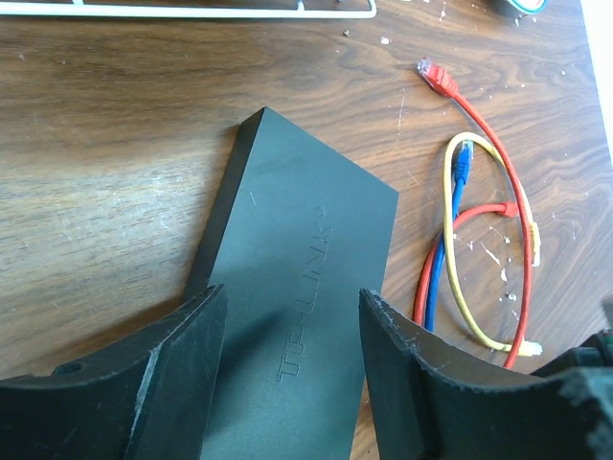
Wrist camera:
1. the spot at x=104, y=278 further from lens than the spot at x=370, y=277
Return JSON.
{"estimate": false}
2. What's the 3D distance the switch @ x=298, y=220 to the spot at x=217, y=94? (in inches) A rough figure will do. Return JSON.
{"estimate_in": 3}
3. What's the distance to the switch @ x=298, y=220 from the camera position? (in inches) A rough figure will do. Return JSON.
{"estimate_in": 7}
4. What's the distance from my viewpoint to the spot at x=45, y=261? (in inches) A rough figure will do. Return JSON.
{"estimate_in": 5}
